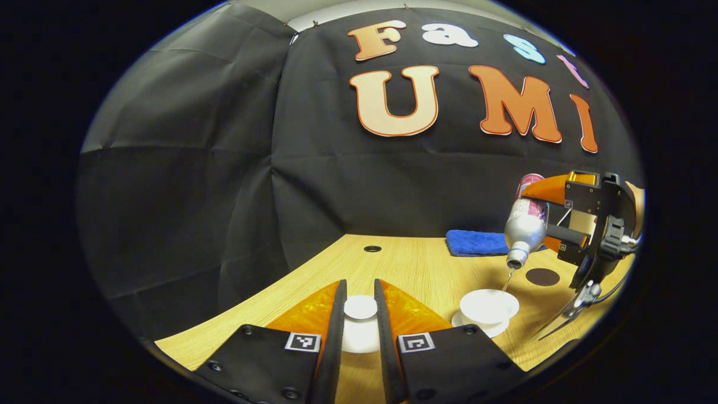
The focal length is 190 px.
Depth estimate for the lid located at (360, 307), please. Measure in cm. 10.0
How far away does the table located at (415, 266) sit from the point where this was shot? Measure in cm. 45.6
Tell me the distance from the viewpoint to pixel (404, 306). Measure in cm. 9.7
